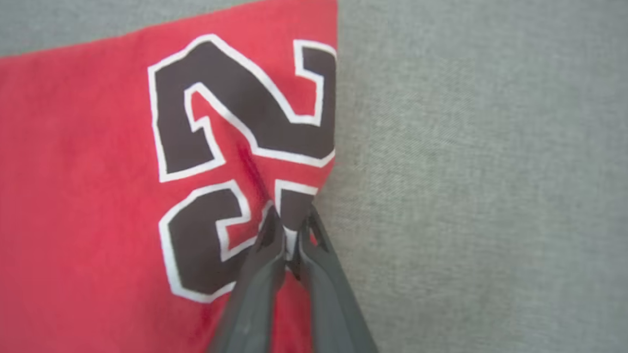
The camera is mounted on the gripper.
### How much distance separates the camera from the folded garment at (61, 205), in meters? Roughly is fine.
0.12 m

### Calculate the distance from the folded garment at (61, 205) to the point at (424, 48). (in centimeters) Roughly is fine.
19 cm

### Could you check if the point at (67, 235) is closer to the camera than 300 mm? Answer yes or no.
yes

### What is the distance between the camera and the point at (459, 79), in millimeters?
127 mm

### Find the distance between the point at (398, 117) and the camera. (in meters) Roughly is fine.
0.12 m

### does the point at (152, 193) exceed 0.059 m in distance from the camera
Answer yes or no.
yes

